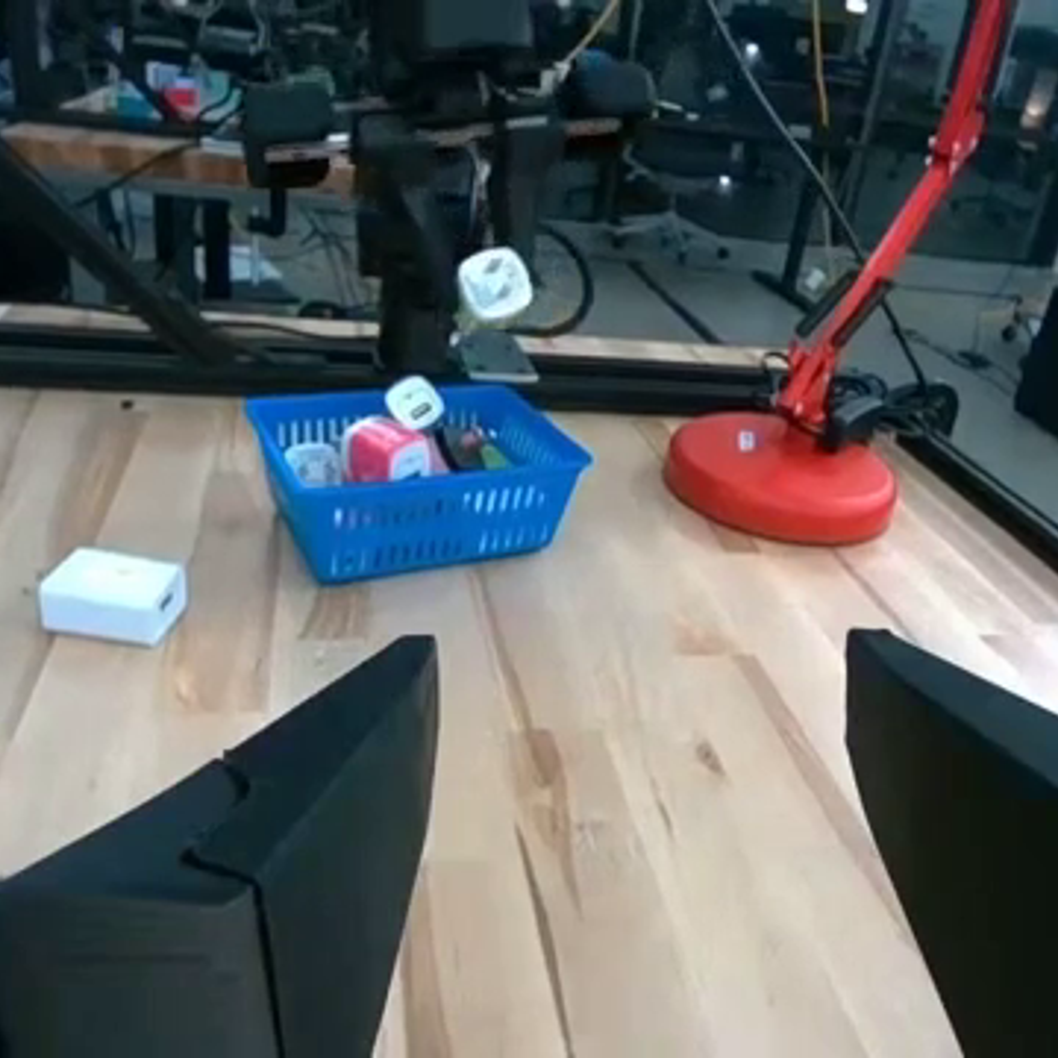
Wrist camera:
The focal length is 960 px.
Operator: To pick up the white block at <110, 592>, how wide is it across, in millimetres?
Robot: That'd be about 36 millimetres.
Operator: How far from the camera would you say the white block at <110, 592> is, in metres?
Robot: Depth: 0.392 metres.
